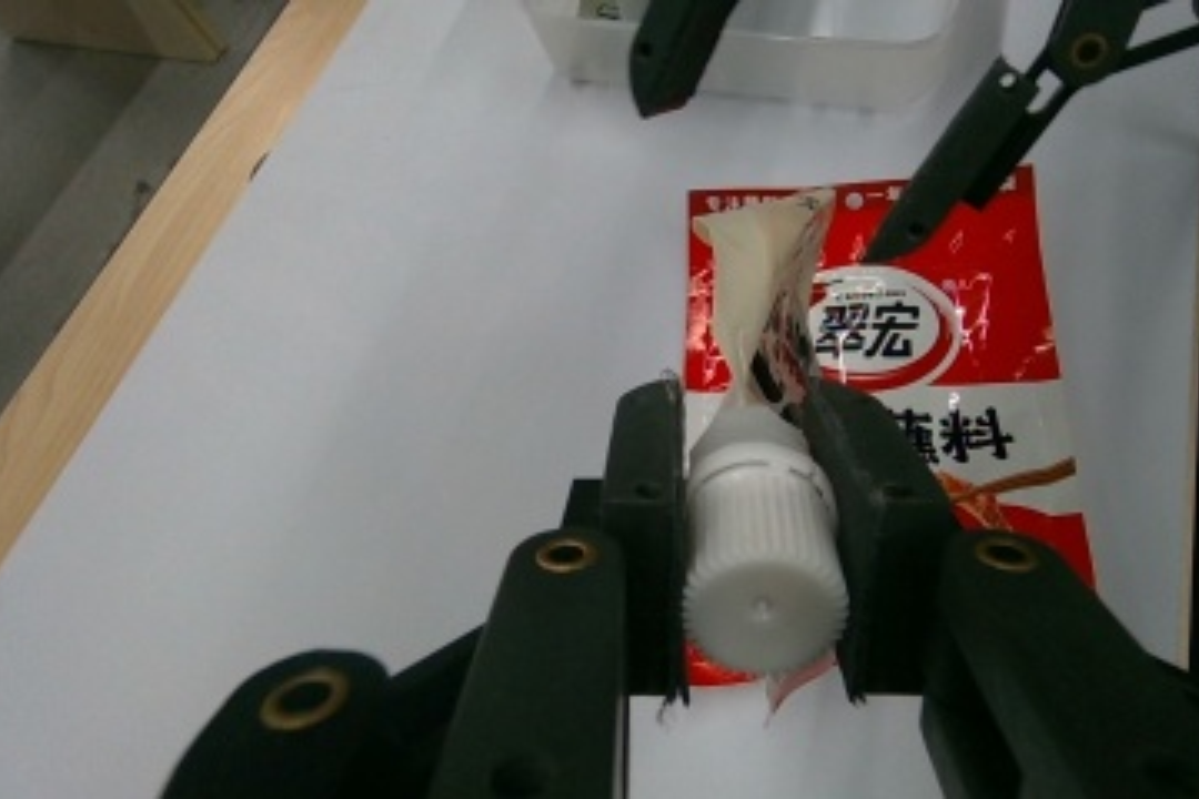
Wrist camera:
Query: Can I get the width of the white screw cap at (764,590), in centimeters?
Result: 1.6 cm
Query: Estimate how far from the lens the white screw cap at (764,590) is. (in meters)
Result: 0.080 m
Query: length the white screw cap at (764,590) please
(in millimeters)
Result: 34 mm
